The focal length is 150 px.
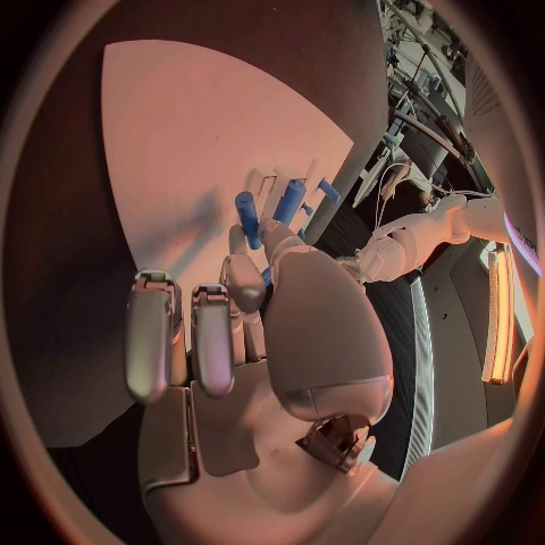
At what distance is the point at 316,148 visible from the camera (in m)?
0.171

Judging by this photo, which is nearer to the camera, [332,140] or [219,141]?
[219,141]

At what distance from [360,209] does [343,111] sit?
2551mm

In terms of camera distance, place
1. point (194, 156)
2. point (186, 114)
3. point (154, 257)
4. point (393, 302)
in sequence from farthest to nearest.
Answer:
point (393, 302), point (154, 257), point (194, 156), point (186, 114)

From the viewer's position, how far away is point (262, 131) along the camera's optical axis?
10.1cm

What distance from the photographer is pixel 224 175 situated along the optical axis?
0.347 feet

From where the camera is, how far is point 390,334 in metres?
1.276

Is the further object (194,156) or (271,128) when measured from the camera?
(271,128)

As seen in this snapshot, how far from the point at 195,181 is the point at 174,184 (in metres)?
0.016

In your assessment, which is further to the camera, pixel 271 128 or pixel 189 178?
pixel 271 128

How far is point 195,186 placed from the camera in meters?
0.093

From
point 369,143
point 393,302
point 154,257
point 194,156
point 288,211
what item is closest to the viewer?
point 194,156

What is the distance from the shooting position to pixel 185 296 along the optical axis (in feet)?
0.550

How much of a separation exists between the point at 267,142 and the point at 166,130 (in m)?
0.083

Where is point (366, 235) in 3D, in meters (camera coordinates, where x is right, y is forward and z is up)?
(1.481, 2.020, 0.443)

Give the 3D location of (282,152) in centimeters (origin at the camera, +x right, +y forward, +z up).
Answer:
(1.3, 13.4, 9.5)

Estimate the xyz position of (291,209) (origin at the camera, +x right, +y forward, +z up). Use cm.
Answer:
(2.6, 16.7, 5.7)

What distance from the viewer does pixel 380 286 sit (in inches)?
62.49

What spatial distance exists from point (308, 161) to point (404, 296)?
2683 mm

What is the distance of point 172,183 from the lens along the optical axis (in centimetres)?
7.8

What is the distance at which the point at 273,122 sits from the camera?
0.101 metres

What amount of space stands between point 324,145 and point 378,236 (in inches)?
10.00

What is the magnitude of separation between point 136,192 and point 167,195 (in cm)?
2.1
